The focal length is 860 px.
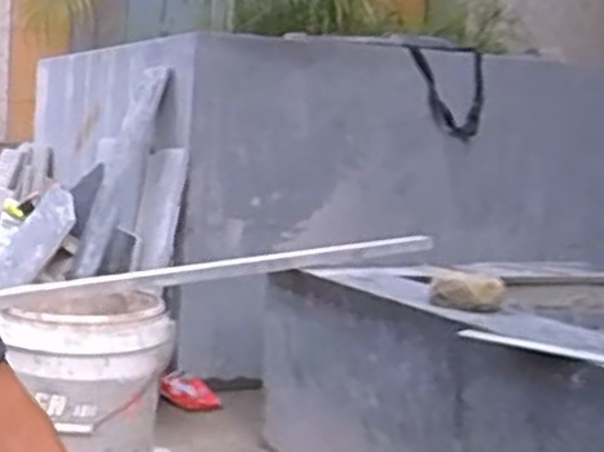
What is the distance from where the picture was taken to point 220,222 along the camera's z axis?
2.46 meters

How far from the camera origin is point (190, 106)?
2.38 metres

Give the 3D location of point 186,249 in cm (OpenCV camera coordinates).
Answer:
(-32.2, 6.7, 240.5)

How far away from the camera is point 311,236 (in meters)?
2.63

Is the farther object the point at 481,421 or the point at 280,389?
the point at 280,389

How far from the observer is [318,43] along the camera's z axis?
2735mm

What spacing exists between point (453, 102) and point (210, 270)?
1274 millimetres

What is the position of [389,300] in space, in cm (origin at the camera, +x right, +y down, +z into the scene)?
(13.9, 12.8, 165.0)

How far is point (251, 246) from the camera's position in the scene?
8.146 feet

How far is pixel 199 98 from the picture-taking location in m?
2.34

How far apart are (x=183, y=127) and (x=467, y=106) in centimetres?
91.1

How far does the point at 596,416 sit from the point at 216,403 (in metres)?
1.23

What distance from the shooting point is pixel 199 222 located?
2428mm

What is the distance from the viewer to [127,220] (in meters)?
2.57

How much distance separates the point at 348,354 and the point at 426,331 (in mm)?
247

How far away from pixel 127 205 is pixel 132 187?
0.06 m

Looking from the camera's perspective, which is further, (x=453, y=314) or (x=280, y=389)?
(x=280, y=389)

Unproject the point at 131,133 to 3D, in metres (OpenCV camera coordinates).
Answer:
(-0.529, -0.286, 2.656)

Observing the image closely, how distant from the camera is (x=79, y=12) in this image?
2.67m

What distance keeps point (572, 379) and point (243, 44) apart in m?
1.40
